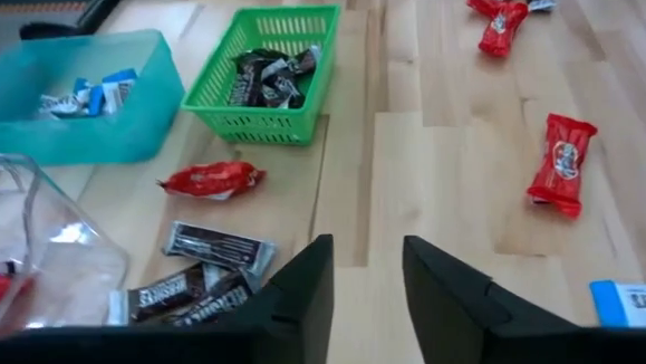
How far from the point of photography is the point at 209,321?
24.0 centimetres

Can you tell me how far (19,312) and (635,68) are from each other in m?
0.56

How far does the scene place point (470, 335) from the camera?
0.206 ft

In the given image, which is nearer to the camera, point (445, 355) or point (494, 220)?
point (445, 355)

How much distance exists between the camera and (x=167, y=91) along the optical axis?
375 mm

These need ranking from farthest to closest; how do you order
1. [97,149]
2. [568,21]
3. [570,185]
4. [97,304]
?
[568,21], [97,149], [97,304], [570,185]

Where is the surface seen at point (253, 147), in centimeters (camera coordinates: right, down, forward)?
(-6.5, -3.2, 34.3)

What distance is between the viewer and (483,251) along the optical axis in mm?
249

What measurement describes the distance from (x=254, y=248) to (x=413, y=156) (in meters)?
0.15

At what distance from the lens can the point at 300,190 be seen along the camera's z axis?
1.004 ft

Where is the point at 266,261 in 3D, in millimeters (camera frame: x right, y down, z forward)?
(-41, 58, 266)

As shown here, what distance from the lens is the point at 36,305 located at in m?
0.28

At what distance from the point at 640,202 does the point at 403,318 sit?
19.2cm

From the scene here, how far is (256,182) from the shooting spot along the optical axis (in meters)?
0.32

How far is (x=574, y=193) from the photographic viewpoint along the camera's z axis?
0.822ft

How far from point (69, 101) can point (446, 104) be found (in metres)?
0.39

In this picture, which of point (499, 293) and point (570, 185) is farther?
point (570, 185)

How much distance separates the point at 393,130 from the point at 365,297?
15.5 cm

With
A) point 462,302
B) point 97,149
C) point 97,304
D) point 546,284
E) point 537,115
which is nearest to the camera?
point 462,302

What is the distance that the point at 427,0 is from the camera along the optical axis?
1.440 ft

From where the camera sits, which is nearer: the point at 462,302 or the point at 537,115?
the point at 462,302

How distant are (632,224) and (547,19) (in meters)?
0.25

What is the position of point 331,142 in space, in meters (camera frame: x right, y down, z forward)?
(0.008, -0.036, 0.331)
